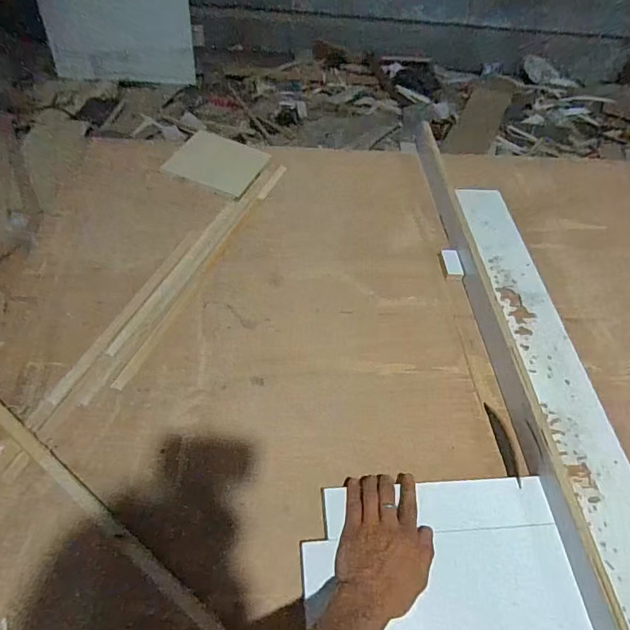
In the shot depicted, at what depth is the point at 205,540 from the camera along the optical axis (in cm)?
54.6

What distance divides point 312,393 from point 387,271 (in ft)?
0.911

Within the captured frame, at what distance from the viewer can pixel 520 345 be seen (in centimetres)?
73.5

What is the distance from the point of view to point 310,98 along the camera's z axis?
2.375 metres

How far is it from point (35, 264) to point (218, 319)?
0.311 meters

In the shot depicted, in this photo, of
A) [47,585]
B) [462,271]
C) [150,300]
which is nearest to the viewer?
[47,585]

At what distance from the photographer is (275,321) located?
0.737 metres

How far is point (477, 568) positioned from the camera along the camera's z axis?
1.752 feet

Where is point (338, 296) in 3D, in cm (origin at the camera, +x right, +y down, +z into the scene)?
(4.0, -3.2, 77.9)

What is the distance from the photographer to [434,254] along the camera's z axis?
2.782ft

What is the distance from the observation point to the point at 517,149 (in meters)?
2.283

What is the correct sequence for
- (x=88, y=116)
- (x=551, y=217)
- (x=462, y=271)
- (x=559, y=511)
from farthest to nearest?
(x=88, y=116) > (x=551, y=217) > (x=462, y=271) > (x=559, y=511)

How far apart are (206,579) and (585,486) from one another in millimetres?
504

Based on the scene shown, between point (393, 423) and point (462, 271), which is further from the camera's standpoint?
point (462, 271)

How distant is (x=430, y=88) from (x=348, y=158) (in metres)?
1.882

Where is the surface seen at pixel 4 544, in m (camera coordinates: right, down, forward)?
(-0.353, 0.261, 0.514)

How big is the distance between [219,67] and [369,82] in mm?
835

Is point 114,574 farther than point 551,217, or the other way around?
point 551,217

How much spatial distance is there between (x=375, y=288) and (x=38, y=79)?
7.239 feet

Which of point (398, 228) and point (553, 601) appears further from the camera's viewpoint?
point (398, 228)

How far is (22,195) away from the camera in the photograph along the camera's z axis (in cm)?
180.8

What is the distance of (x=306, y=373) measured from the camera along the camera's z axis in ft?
2.273

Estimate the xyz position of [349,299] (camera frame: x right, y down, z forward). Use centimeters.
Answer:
(6.0, -2.7, 77.8)
